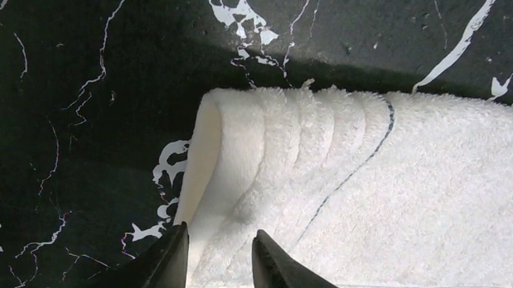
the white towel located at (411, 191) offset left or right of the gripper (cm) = right by 10.1
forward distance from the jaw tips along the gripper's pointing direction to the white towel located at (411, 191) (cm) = 3.8
